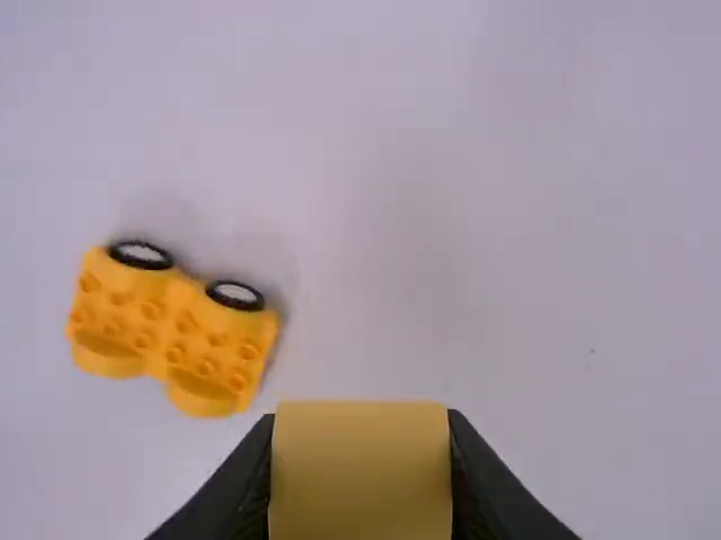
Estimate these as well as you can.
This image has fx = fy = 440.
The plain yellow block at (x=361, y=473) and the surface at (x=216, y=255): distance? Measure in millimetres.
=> ~165 mm
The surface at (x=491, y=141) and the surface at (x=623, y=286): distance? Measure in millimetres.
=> ~91 mm
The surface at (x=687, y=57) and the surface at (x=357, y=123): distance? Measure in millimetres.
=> ~141 mm
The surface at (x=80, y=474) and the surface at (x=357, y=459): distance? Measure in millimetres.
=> ~253 mm
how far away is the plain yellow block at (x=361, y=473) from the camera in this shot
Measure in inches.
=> ~3.1 in
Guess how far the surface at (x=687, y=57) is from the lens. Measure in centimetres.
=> ~18.3 cm
